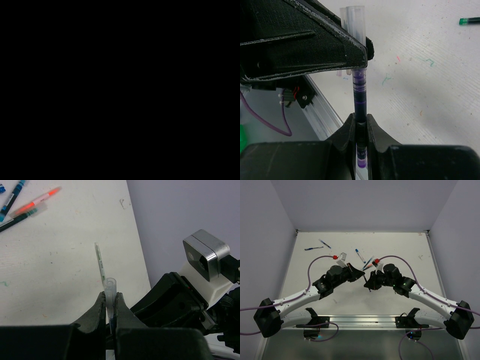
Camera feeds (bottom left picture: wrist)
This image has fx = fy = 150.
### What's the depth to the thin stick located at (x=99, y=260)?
43.7 centimetres.

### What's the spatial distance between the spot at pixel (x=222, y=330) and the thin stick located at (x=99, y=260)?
33.3 centimetres.

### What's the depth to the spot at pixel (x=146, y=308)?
17.9 centimetres.

